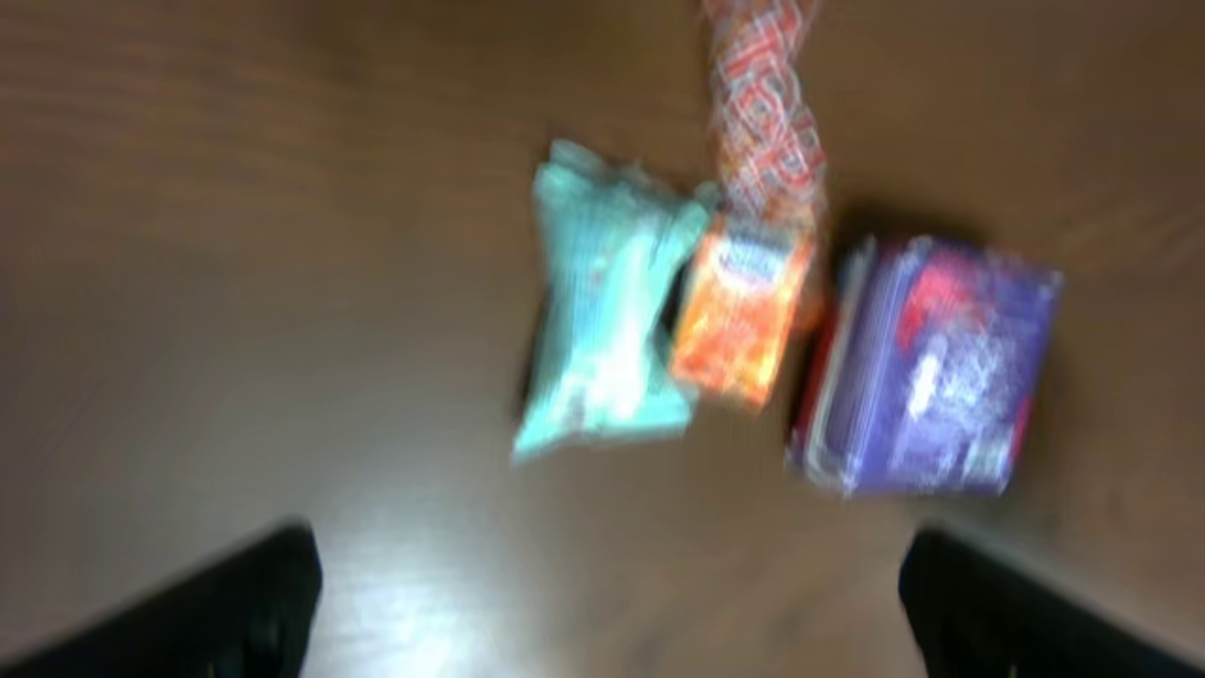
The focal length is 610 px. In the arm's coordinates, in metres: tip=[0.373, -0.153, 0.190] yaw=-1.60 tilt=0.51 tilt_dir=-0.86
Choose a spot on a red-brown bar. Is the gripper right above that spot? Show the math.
Red-brown bar: at (763, 102)
Going straight down, the gripper lands at: (437, 362)
Offset right in the picture ≈ 0.140 m
Offset up in the picture ≈ 0.118 m
Picture right, in the arm's axes = (cos(yaw), sin(yaw)) = (cos(-1.60), sin(-1.60)) = (-0.029, -1.000)
Picture up, in the arm's axes = (-sin(yaw), cos(yaw)) = (1.000, -0.029)
Move = offset right * picture right + offset up * picture up = 0.140 * (-0.029, -1.000) + 0.118 * (1.000, -0.029) = (0.114, -0.143) m
New position = tip + move = (0.373, -0.153) + (0.114, -0.143) = (0.487, -0.296) m
Distance to move = sqrt(0.114^2 + (-0.143)^2) = 0.183 m
Lined up (within 0.02 m)? 0.183 >= 0.02, so no
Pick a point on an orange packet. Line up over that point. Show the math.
Orange packet: at (744, 311)
Going straight down, the gripper lands at: (437, 362)
Offset right in the picture ≈ 0.135 m
Offset up in the picture ≈ 0.023 m
Picture right, in the arm's axes = (cos(yaw), sin(yaw)) = (cos(-1.60), sin(-1.60)) = (-0.029, -1.000)
Picture up, in the arm's axes = (-sin(yaw), cos(yaw)) = (1.000, -0.029)
Move = offset right * picture right + offset up * picture up = 0.135 * (-0.029, -1.000) + 0.023 * (1.000, -0.029) = (0.019, -0.136) m
New position = tip + move = (0.373, -0.153) + (0.019, -0.136) = (0.392, -0.289) m
Distance to move = sqrt(0.019^2 + (-0.136)^2) = 0.137 m
Already lined up (within 0.02 m)? 0.137 >= 0.02, so no
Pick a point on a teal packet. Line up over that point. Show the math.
Teal packet: at (603, 311)
Going straight down, the gripper lands at: (437, 362)
Offset right in the picture ≈ 0.063 m
Offset up in the picture ≈ 0.025 m
Picture right, in the arm's axes = (cos(yaw), sin(yaw)) = (cos(-1.60), sin(-1.60)) = (-0.029, -1.000)
Picture up, in the arm's axes = (-sin(yaw), cos(yaw)) = (1.000, -0.029)
Move = offset right * picture right + offset up * picture up = 0.063 * (-0.029, -1.000) + 0.025 * (1.000, -0.029) = (0.023, -0.064) m
New position = tip + move = (0.373, -0.153) + (0.023, -0.064) = (0.396, -0.217) m
Distance to move = sqrt(0.023^2 + (-0.064)^2) = 0.068 m
Already lined up (within 0.02 m)? 0.068 >= 0.02, so no
